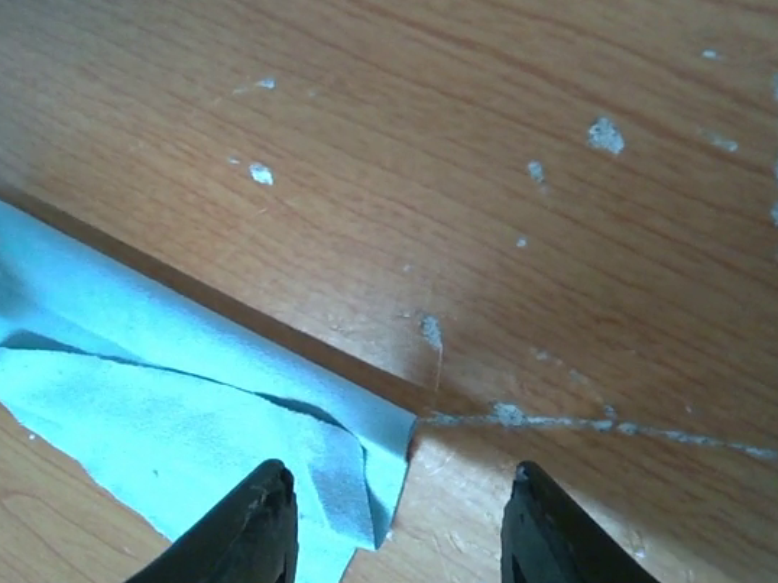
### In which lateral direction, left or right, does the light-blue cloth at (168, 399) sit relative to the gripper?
It's left for the light-blue cloth at (168, 399).

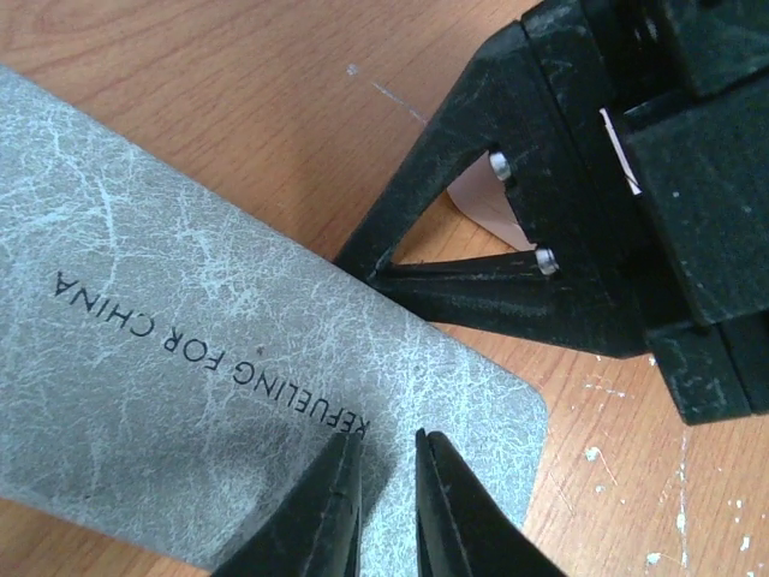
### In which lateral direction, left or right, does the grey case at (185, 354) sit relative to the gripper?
It's left for the grey case at (185, 354).

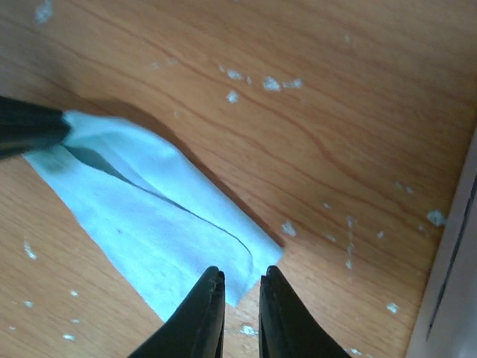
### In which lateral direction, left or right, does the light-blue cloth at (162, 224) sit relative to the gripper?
It's left for the light-blue cloth at (162, 224).

